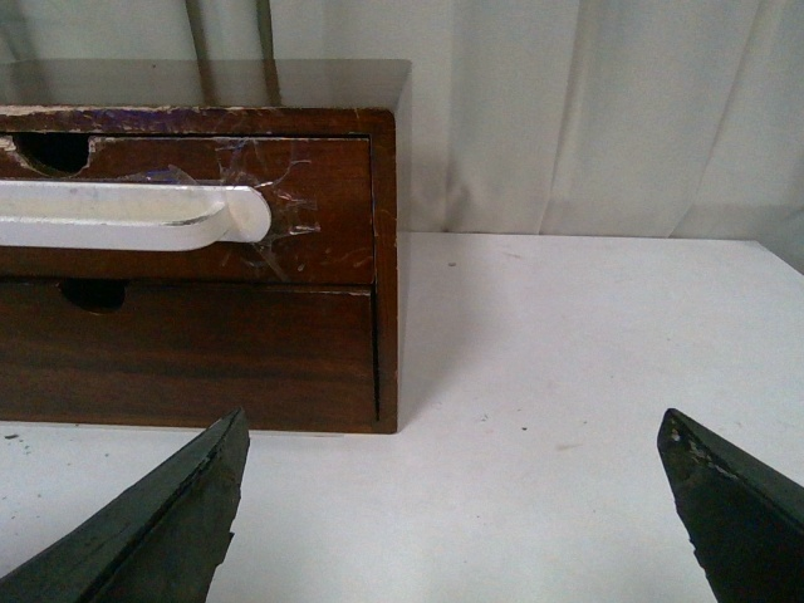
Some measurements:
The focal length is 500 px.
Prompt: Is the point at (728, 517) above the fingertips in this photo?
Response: No

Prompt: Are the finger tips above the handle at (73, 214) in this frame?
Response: No

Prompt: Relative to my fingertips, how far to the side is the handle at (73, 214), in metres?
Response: Left by 0.174 metres

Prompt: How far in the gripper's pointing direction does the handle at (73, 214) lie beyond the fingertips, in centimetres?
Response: 16.3 centimetres

